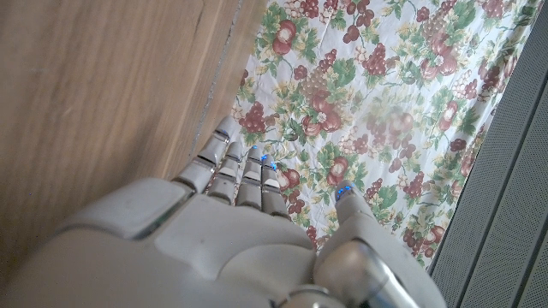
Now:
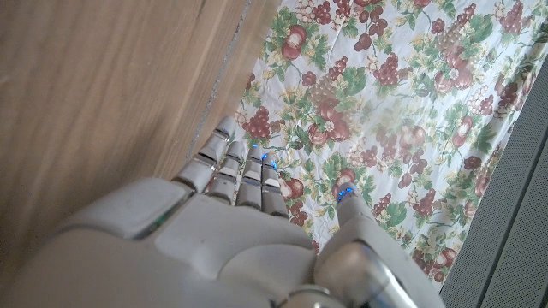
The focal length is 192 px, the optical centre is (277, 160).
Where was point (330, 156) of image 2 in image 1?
[323, 146]
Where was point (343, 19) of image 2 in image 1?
[331, 11]
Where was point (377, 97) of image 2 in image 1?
[366, 87]
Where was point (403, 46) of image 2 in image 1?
[390, 36]
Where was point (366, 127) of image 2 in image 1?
[356, 116]
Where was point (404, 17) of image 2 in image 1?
[390, 7]
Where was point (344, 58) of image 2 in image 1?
[334, 50]
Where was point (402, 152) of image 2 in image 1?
[392, 139]
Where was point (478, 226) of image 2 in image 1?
[465, 204]
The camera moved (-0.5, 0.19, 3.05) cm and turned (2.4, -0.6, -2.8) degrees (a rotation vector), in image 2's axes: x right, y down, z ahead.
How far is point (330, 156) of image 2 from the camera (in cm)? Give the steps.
Match in image 1: (323, 146)
Lens distortion: small
With the camera's turn undone = (323, 146) rotated by (-2.4, 0.6, 2.8) degrees = (325, 156)
Disparity in x = 325 - 330 = -5 px, too small to triangulate
Depth by eye ~ 59.2 cm
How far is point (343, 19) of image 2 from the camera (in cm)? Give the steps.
Match in image 1: (331, 11)
Lens distortion: small, but non-square pixels can throw off triangulation
Depth by eye ~ 56.1 cm
